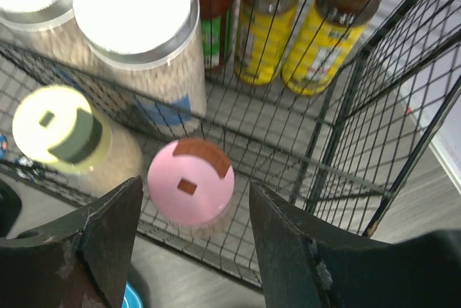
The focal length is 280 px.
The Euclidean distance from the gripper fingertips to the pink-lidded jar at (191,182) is 0.6 cm.
